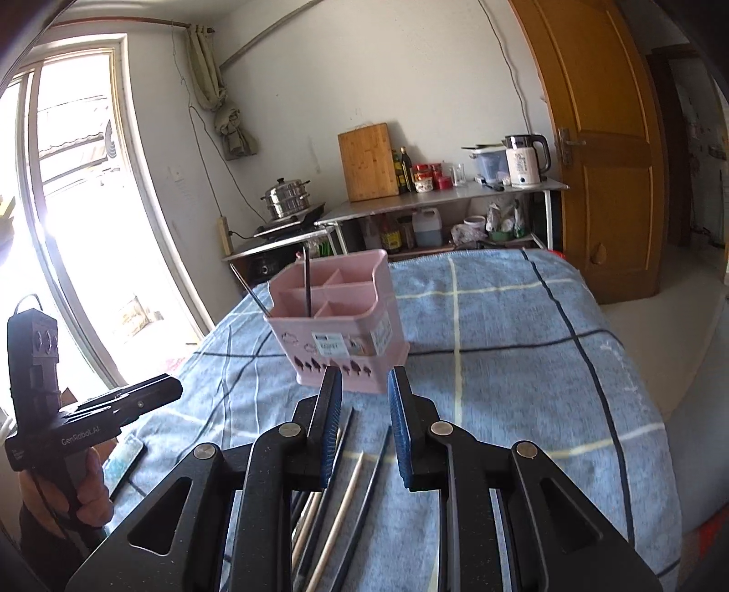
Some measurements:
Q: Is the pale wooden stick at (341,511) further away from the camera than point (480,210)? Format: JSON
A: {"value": false}
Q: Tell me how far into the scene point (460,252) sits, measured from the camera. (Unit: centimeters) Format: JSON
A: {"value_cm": 58.1}
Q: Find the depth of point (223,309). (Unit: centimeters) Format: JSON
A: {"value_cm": 152.3}
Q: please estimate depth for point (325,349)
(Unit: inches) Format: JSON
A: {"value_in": 12.6}
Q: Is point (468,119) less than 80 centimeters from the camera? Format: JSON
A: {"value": false}
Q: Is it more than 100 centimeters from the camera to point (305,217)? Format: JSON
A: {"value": true}
